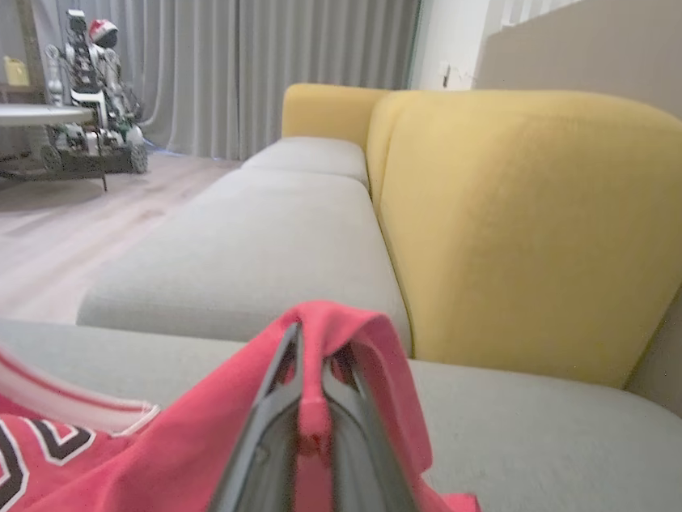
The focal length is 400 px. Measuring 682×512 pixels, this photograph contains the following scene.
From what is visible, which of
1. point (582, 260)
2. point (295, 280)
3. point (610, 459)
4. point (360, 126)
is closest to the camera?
point (610, 459)

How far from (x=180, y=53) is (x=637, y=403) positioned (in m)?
3.982

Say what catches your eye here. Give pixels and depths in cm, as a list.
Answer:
- round table (0,116): 173.8 cm

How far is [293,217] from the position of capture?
38.52 inches

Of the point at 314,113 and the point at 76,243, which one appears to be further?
the point at 314,113

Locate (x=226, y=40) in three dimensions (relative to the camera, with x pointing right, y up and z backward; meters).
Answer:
(-0.972, 1.801, -3.474)

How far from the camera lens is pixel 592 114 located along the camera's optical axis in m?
0.509

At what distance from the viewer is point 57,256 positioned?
149.1 centimetres

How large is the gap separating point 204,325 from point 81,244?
1353mm

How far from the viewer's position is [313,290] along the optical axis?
66.3cm

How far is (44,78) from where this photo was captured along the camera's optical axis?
113.03 inches

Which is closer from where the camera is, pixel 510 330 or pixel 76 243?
pixel 510 330

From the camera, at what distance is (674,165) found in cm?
49.4

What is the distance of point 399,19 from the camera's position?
3.409 meters

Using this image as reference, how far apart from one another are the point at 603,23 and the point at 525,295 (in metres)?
0.681

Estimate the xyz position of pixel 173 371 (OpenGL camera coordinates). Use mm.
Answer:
(-177, -122, -401)

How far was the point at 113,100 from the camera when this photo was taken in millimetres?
2722

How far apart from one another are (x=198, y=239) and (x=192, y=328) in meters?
0.245
